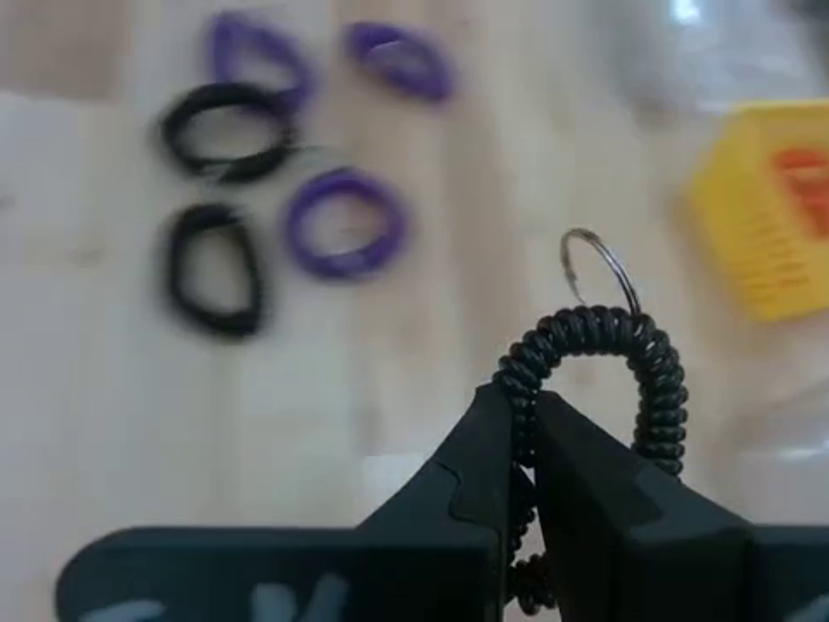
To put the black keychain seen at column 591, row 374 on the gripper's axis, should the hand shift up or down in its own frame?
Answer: down
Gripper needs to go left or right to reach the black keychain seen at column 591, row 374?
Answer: right
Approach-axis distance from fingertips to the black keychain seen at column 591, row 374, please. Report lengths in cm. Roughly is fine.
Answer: 13 cm
